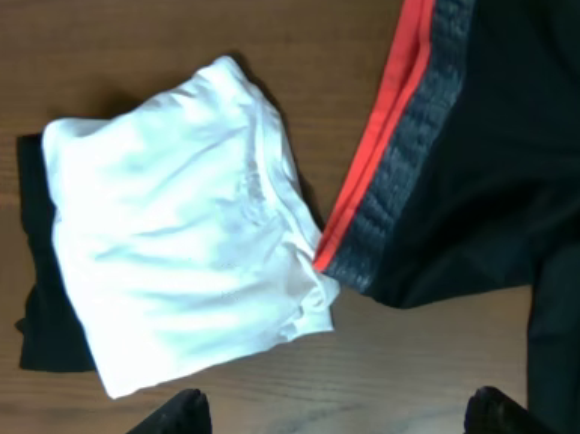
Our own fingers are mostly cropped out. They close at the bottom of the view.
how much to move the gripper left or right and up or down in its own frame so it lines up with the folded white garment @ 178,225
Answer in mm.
left: 122mm / down: 82mm
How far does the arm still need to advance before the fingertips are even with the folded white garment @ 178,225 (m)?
approximately 0.268m
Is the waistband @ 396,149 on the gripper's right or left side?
right
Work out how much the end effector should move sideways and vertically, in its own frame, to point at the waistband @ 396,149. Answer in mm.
right: 50mm / down: 46mm
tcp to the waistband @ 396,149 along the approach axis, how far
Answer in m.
approximately 0.346m
